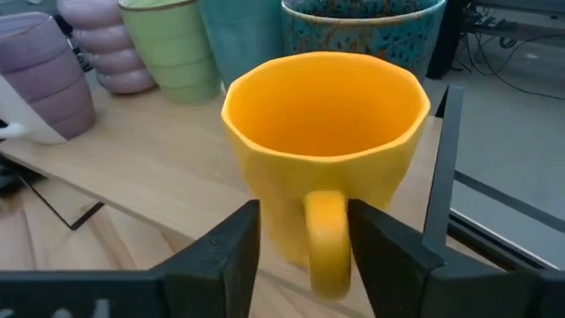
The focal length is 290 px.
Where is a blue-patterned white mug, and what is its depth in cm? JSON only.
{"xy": [387, 29], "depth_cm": 14.5}
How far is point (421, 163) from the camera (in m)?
0.225
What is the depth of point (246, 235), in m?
0.077
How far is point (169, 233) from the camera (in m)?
0.206
